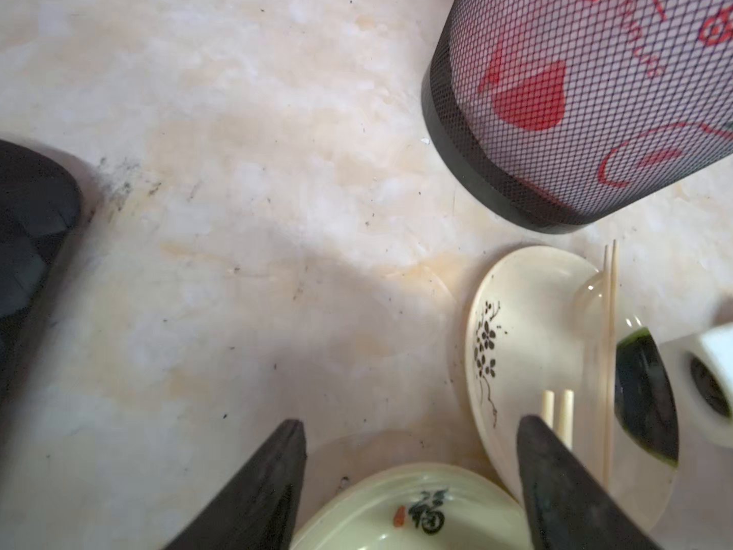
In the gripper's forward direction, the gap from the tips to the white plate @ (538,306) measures 11.7 centimetres.
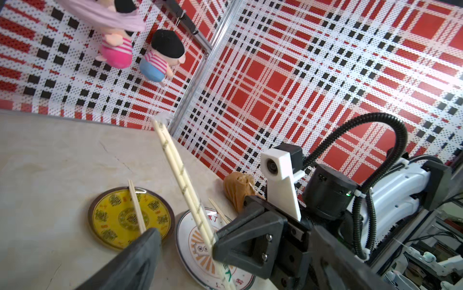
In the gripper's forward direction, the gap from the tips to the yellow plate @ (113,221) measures 13.8 centimetres.
